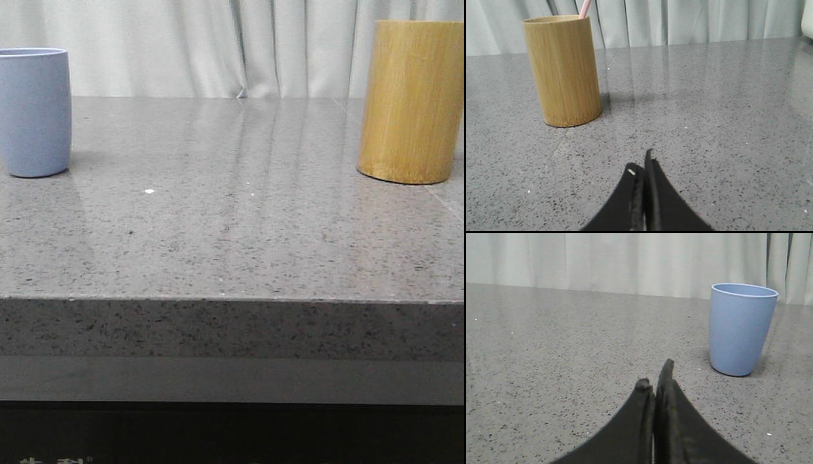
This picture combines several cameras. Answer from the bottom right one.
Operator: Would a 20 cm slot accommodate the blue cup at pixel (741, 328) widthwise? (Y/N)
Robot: Y
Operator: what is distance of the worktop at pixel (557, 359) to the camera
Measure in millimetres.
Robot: It's roughly 384 mm from the lens.
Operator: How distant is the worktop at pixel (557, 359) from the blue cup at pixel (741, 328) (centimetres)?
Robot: They're about 23.4 cm apart.
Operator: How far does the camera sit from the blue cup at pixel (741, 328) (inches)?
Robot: Close to 13.4 in.
